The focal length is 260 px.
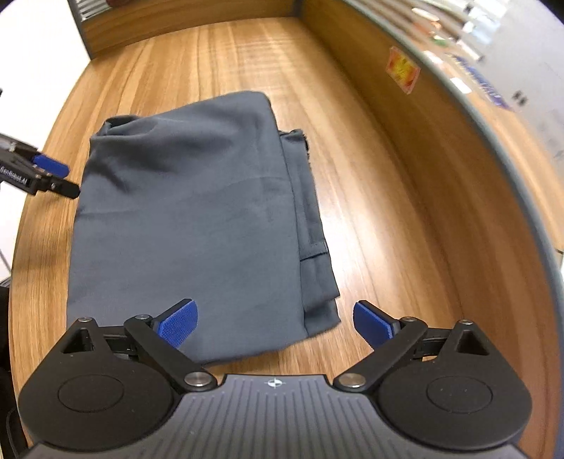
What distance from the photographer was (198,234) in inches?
8.86

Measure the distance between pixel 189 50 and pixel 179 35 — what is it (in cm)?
12.3

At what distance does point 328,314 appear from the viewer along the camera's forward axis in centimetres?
21.1

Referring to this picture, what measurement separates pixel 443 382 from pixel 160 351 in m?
0.08

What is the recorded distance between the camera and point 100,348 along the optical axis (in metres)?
0.06

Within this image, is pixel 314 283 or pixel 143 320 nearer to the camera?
pixel 143 320

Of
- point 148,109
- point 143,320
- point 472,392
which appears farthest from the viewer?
point 148,109

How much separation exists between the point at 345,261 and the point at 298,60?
14.01 inches

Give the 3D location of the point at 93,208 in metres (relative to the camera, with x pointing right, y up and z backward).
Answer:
(-0.204, 0.034, -0.236)

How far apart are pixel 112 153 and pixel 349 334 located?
1.011ft

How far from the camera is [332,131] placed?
0.30 metres

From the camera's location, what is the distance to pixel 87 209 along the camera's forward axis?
235mm

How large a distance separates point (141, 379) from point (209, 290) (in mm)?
155

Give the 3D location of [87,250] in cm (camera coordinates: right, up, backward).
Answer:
(-19.6, -1.2, -21.8)

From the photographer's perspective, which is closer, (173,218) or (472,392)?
(472,392)

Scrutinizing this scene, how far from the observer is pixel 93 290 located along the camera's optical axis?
0.665 ft

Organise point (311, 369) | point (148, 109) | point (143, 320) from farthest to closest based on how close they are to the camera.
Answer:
point (148, 109) → point (311, 369) → point (143, 320)

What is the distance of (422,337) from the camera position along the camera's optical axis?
75 millimetres

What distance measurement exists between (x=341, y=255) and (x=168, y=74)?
0.42 meters

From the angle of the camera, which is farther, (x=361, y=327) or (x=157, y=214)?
(x=157, y=214)

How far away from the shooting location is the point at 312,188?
247 millimetres

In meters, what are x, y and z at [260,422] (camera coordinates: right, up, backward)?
(-0.003, -0.037, -0.044)

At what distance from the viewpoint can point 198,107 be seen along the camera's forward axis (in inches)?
9.84
